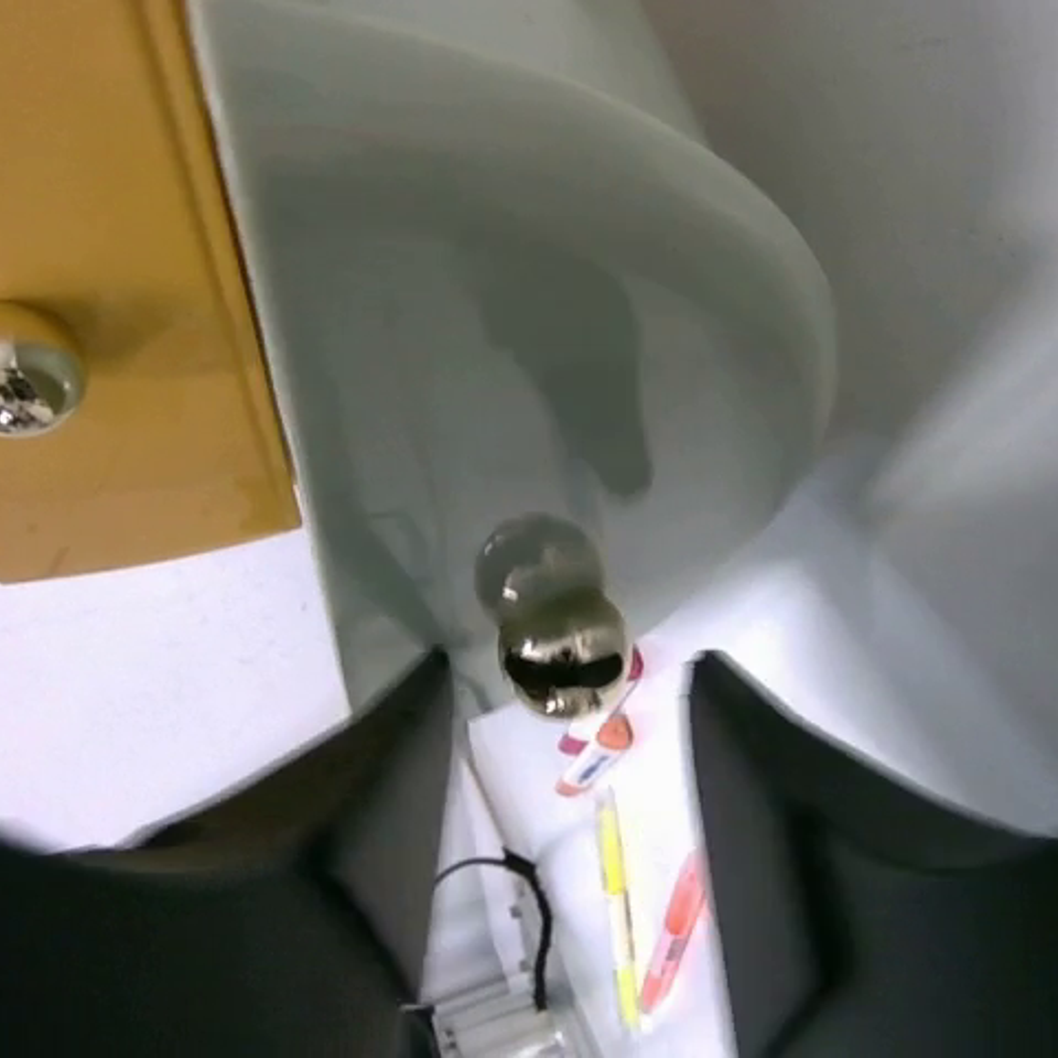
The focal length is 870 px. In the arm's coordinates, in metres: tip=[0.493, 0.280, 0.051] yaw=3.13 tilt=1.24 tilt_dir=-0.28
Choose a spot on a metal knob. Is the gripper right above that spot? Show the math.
Metal knob: at (7, 362)
Spot straight below the gripper: (572, 665)
Gap right in the image ≈ -0.051 m
Gap up in the image ≈ 0.046 m
Image right, in the arm's axes = (cos(yaw), sin(yaw)) = (cos(3.13), sin(3.13)) = (-1.000, 0.012)
Image up, in the arm's axes = (-sin(yaw), cos(yaw)) = (-0.012, -1.000)
Move = gap right × image right + gap up × image up = -0.051 × (-1.000, 0.012) + 0.046 × (-0.012, -1.000) = (0.050, -0.047) m
Goal = tip + move = (0.493, 0.280) + (0.050, -0.047) = (0.543, 0.233) m
Length of the move = √(0.050² + (-0.047)²) = 0.069 m
Lined up (within 0.02 m)? 0.069 ≥ 0.02, so no
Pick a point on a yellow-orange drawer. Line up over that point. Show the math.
Yellow-orange drawer: at (40, 175)
Spot straight below the gripper: (572, 665)
Gap right in the image ≈ -0.047 m
Gap up in the image ≈ 0.075 m
Image right, in the arm's axes = (cos(yaw), sin(yaw)) = (cos(3.13), sin(3.13)) = (-1.000, 0.012)
Image up, in the arm's axes = (-sin(yaw), cos(yaw)) = (-0.012, -1.000)
Move = gap right × image right + gap up × image up = -0.047 × (-1.000, 0.012) + 0.075 × (-0.012, -1.000) = (0.046, -0.076) m
Goal = tip + move = (0.493, 0.280) + (0.046, -0.076) = (0.539, 0.204) m
Length of the move = √(0.046² + (-0.076)²) = 0.089 m
Lined up to begin with (within 0.02 m)? 0.089 ≥ 0.02, so no
